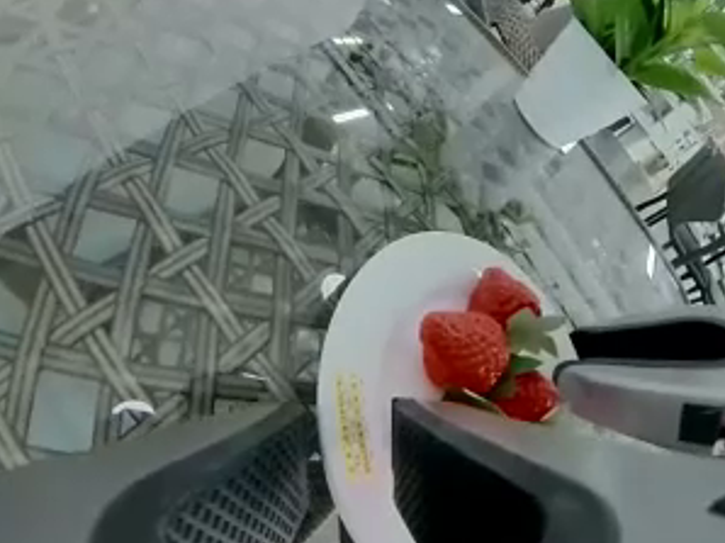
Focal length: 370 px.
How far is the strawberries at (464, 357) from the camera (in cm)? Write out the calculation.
Actual size ~ 2.8 cm
Endpoints: (464, 310), (464, 390)
Size in pixels = 390 - 310 = 80 px
Distance = focal length * actual size / size in pixels = 370 * 2.8 / 80 = 12.9 cm
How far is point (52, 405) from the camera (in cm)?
8.4
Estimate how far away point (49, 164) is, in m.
0.114
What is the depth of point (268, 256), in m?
0.146
